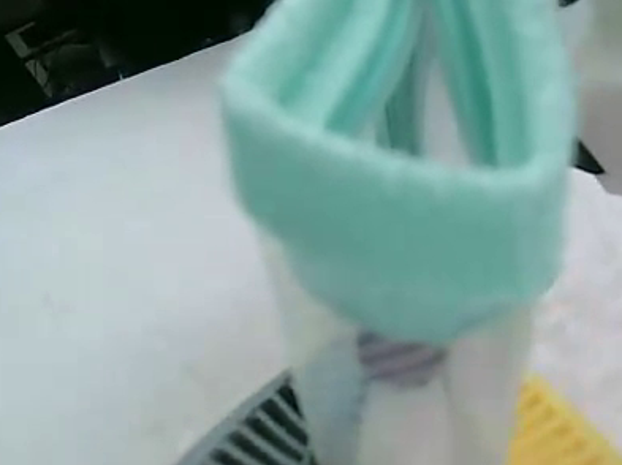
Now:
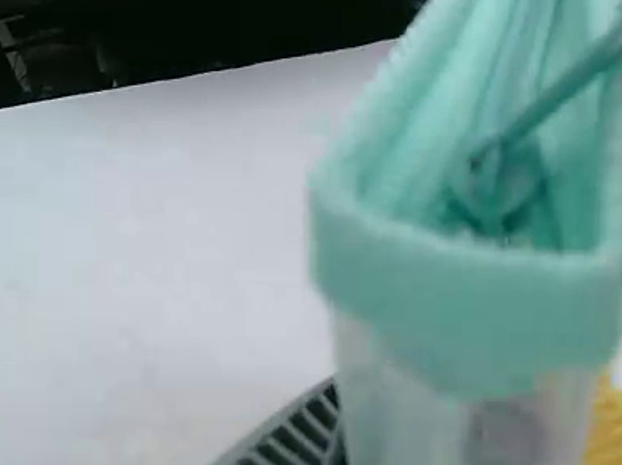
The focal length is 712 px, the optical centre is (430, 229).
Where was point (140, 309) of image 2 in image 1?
[160, 330]
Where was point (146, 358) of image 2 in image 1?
[174, 377]
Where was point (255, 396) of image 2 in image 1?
hidden
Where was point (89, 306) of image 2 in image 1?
[112, 335]
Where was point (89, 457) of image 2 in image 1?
out of view
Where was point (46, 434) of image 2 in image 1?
out of view
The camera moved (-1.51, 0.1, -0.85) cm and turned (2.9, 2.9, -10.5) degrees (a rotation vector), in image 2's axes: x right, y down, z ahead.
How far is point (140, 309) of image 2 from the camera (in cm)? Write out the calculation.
Same point in image 1: (160, 330)
Lens distortion: small
With the camera's turn undone = (160, 330) rotated by (-2.9, -2.9, 10.5) degrees = (98, 314)
Disparity in x = 98 - 140 = -42 px
Pixels from centre = 98 - 430 = -332 px
Depth = (focal length · move right - pixels from centre · move ahead) / disparity = (712 · (-1.51) - (-332) · (-0.85)) / (-42) = (-1075.12 - 282.2) / (-42) = -1357.32 / (-42) = 32.3 cm
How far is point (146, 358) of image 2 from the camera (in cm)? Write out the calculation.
Same point in image 1: (174, 377)
Lens distortion: small
With the camera's turn undone = (174, 377) rotated by (-2.9, -2.9, 10.5) degrees = (103, 364)
Disparity in x = 103 - 146 = -43 px
Pixels from centre = 103 - 430 = -327 px
Depth = (focal length · move right - pixels from centre · move ahead) / disparity = (712 · (-1.51) - (-327) · (-0.85)) / (-43) = (-1075.12 - 277.95) / (-43) = -1353.07 / (-43) = 31.5 cm
